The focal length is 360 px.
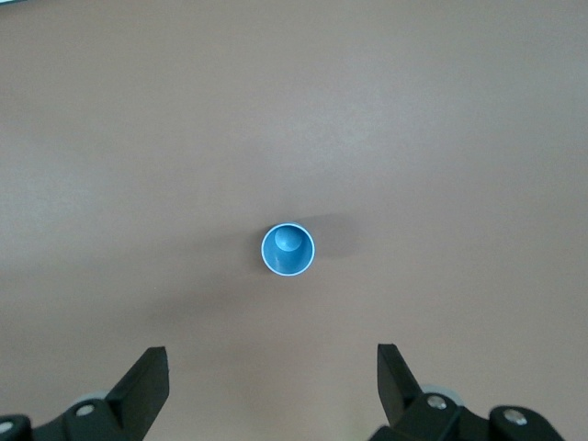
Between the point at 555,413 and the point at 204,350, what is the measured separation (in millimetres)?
667

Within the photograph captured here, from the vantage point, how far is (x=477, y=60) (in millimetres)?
580

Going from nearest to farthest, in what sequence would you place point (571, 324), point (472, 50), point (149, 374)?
point (149, 374)
point (472, 50)
point (571, 324)

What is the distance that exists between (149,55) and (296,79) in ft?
0.809

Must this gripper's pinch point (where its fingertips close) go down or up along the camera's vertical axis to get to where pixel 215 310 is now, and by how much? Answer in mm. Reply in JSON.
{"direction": "down", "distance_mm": 100}

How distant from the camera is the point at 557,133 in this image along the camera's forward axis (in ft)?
1.952

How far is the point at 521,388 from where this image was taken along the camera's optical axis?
2.151 ft

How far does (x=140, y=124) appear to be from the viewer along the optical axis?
0.599 meters

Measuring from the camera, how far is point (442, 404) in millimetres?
103

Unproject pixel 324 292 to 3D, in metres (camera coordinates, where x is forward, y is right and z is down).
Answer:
(0.639, 0.051, 0.127)

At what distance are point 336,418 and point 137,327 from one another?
1.351 feet

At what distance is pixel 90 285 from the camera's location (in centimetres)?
64.4

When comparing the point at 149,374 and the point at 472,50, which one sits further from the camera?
the point at 472,50

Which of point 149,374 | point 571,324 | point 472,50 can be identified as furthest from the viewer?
point 571,324

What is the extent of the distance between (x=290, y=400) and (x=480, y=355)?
1.189ft

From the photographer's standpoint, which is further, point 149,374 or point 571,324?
point 571,324

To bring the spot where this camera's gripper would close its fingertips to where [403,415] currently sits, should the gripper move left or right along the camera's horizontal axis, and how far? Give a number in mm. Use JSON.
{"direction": "right", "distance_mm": 44}

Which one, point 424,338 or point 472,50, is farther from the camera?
point 424,338

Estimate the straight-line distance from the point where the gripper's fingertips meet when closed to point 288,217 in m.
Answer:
0.465

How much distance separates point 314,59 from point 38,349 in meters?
0.729

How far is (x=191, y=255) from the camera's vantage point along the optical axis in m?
0.633

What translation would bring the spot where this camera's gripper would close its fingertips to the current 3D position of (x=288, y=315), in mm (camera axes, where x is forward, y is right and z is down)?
(480, -4, 110)

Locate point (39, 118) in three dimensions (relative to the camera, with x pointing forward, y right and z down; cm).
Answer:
(60.2, -43.9, -17.6)

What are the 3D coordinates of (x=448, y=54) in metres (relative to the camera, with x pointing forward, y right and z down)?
(0.580, 0.251, -0.275)

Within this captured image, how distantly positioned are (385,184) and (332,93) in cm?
17.8

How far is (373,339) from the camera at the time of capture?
25.48 inches

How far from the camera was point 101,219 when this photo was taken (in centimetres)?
62.5
